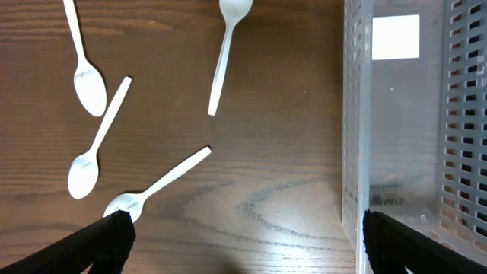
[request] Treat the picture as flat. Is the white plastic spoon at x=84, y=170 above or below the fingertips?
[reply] Above
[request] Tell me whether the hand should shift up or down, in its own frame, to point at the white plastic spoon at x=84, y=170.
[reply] Down
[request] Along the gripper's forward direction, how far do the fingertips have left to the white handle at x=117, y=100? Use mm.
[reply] 215 millimeters
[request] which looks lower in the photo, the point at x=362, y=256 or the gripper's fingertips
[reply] The point at x=362, y=256
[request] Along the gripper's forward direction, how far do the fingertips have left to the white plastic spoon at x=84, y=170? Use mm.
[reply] 185 millimeters
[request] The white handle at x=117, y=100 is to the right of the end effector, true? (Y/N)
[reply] N
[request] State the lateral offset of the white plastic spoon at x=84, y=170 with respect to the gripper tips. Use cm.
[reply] Left by 20.1 centimeters
